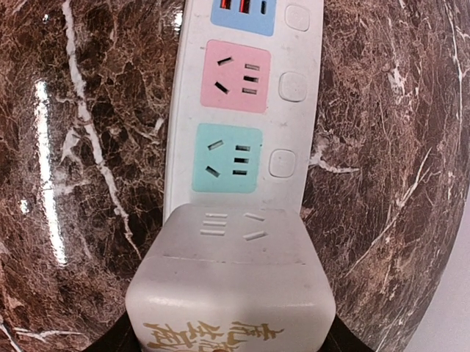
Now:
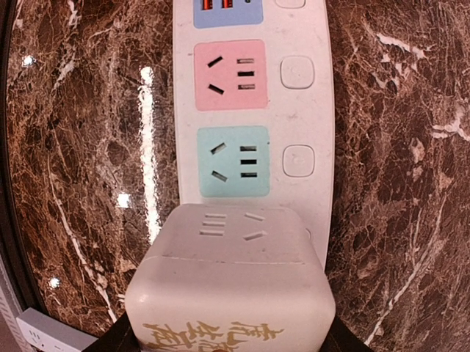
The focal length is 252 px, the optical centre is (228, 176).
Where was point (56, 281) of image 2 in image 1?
out of view
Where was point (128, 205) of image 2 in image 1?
[3, 250]
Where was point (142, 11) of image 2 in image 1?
out of view
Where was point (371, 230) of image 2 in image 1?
hidden
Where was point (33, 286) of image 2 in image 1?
out of view
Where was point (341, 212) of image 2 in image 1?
hidden
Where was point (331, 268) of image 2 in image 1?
hidden
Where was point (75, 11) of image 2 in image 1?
out of view
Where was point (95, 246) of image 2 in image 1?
out of view
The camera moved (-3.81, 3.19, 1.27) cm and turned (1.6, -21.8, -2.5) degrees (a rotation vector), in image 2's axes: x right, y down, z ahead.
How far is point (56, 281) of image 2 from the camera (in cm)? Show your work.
Match in image 1: out of view, so can't triangulate
Depth ≈ 19.0 cm
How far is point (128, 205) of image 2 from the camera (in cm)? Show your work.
Match in image 1: (3, 250)
Lens distortion: too large to triangulate
Depth ≈ 16.3 cm
